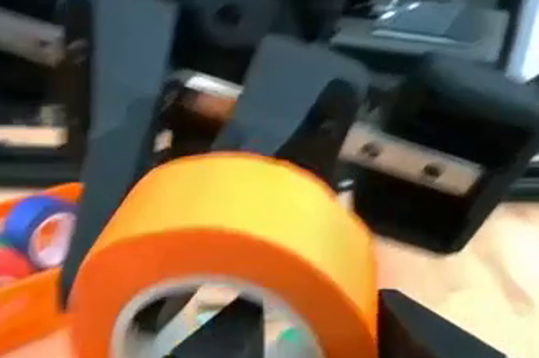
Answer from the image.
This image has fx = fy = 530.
Prompt: The orange tape roll at (x=227, y=220) — how much sideways and how much up or down to line up? In cm, please. Answer in JSON. Use signs: + is right and up.
Response: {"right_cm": -1.6, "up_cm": 2.7}

